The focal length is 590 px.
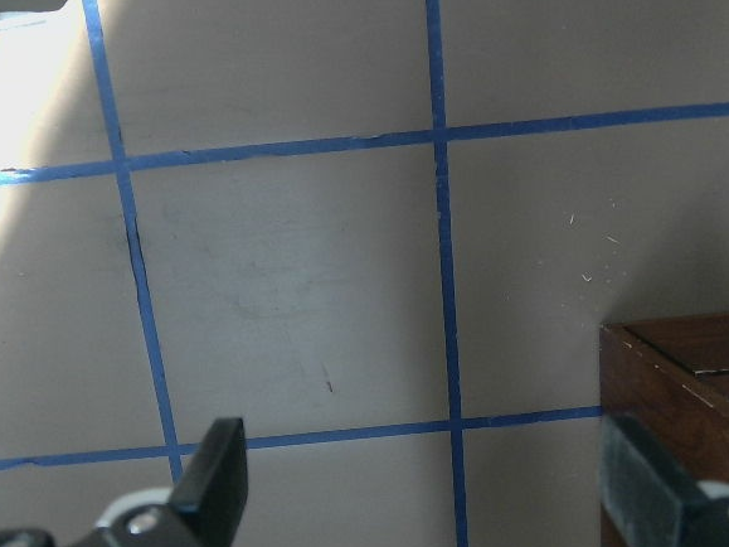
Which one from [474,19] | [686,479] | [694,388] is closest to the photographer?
[686,479]

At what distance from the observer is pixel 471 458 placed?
49.9 cm

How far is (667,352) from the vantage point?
15.85 inches

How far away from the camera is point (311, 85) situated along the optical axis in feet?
1.414

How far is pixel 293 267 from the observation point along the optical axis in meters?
0.462

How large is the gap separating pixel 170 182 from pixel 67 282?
116 mm

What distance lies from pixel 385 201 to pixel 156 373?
23.2 centimetres

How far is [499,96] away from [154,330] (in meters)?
0.323

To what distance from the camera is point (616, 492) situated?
0.426 feet

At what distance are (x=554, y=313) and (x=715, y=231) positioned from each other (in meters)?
0.140

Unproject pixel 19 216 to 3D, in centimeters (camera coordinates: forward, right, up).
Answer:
(45.3, -26.2, 4.3)

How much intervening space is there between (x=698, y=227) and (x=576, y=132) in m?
0.125

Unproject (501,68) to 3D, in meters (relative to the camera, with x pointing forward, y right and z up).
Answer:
(0.428, 0.100, 0.149)

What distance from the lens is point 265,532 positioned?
51.6cm

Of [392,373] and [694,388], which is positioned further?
[392,373]

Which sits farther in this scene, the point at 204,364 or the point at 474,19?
the point at 204,364

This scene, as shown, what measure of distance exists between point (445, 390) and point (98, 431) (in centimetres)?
29.0

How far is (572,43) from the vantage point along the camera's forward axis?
424mm

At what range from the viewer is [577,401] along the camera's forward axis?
488 mm

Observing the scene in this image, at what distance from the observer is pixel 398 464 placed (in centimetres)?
50.1

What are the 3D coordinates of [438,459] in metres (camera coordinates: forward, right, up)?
(0.500, 0.063, -0.159)

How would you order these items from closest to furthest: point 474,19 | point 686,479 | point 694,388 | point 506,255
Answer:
point 686,479 → point 694,388 → point 474,19 → point 506,255

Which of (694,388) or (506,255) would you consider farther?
(506,255)
